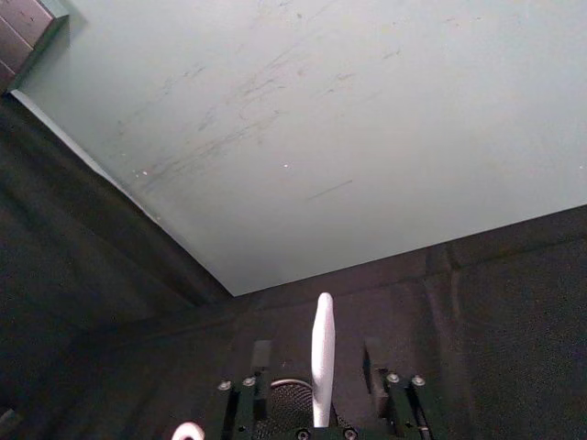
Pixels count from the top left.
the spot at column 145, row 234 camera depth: 90.7 cm.
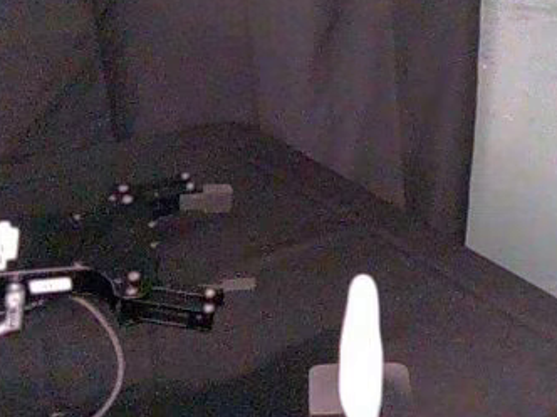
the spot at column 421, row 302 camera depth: 52.7 cm.
